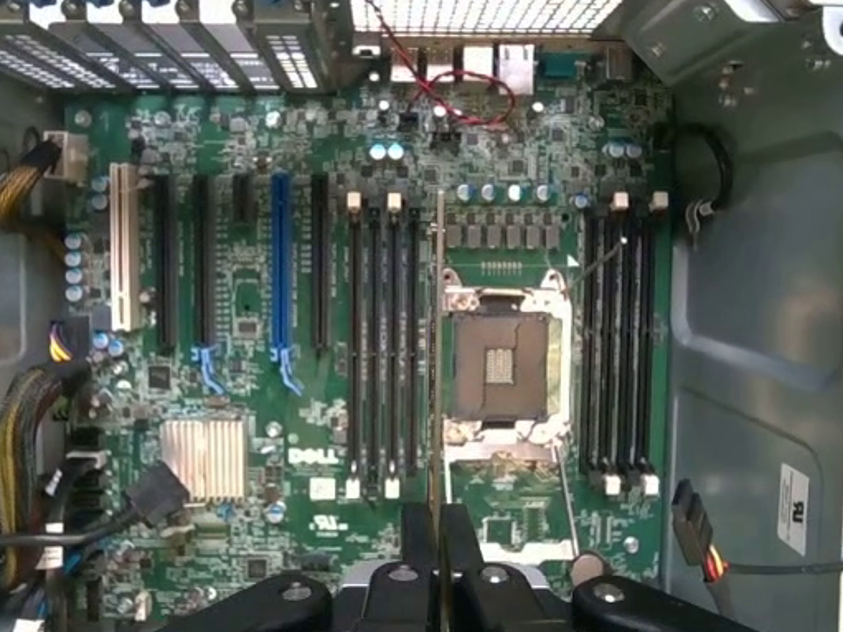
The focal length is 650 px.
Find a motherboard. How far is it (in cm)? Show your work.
Location: (363, 301)
Edges: (89, 353), (665, 316)
Size in pixels = sqrt((665 - 89)^2 + (353 - 316)^2) = 577 px
Physical size: about 30.9 cm
Depth = focal length * physical size / size in pixels = 650 * 30.9 / 577 = 34.8 cm
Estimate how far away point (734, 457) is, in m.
0.288
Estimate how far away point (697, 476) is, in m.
0.325
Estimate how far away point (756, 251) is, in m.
0.276
